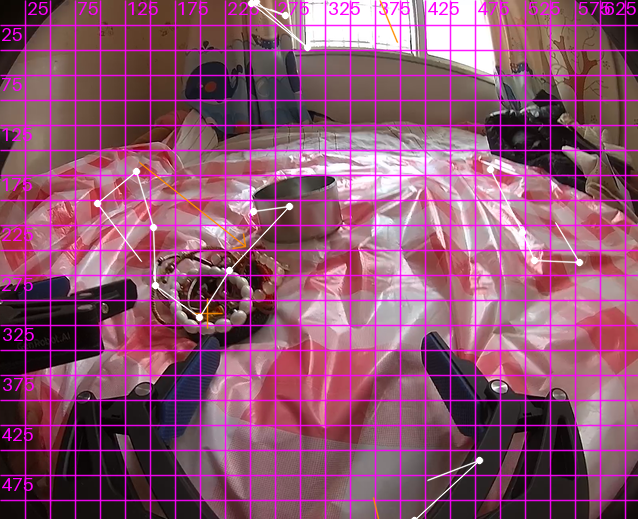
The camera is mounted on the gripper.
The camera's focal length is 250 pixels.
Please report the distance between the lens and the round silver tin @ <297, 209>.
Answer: Roughly 241 millimeters.
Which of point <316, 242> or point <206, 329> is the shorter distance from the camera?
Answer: Point <206, 329>.
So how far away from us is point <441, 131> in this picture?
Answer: I'd say 840 millimeters.
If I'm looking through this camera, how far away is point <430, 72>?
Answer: About 882 millimeters from the camera.
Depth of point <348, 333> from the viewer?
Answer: Somewhere near 142 millimeters.
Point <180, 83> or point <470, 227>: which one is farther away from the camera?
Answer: Point <180, 83> sits farther back.
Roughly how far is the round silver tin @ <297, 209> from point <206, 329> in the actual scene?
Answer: 150 millimeters or so.
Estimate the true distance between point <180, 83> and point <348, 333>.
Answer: ~1419 millimeters
